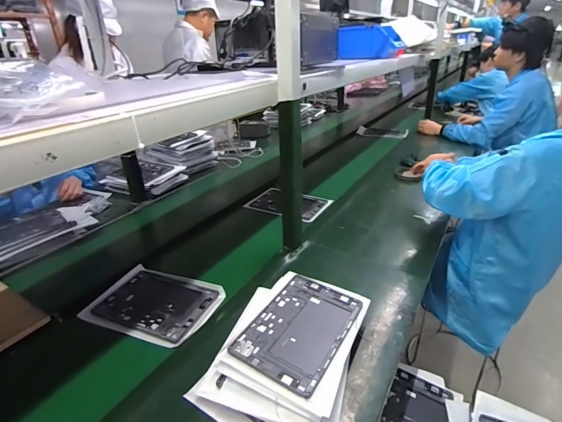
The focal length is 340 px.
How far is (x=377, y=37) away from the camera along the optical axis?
1529 millimetres

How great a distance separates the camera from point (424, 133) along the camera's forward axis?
2.029 meters

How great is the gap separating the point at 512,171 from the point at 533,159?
0.178 feet

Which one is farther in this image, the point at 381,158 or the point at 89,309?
the point at 381,158

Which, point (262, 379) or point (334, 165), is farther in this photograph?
point (334, 165)

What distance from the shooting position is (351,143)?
1997mm

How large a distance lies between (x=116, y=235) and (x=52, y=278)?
0.203 metres

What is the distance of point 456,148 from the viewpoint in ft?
5.983

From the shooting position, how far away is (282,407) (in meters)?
0.530

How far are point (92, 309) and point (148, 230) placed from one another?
444 millimetres

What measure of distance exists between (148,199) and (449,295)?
1.137 m

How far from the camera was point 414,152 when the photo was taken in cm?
166.0

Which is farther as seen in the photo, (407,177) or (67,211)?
(407,177)

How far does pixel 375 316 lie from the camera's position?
774mm

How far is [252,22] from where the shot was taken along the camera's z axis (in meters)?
1.339

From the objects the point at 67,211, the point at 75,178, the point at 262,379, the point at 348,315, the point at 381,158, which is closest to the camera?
the point at 262,379

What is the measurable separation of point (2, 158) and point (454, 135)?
1.978 m

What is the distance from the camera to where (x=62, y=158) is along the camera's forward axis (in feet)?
1.385

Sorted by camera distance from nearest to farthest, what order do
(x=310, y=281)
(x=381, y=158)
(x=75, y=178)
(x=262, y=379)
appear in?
(x=262, y=379), (x=310, y=281), (x=75, y=178), (x=381, y=158)

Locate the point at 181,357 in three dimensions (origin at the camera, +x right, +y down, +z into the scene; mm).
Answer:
(-187, 276, 639)

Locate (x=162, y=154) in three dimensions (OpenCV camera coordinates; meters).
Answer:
(-0.520, -0.246, 1.486)

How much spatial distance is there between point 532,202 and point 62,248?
1.304 m

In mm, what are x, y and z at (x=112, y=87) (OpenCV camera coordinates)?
(-494, -361, 996)
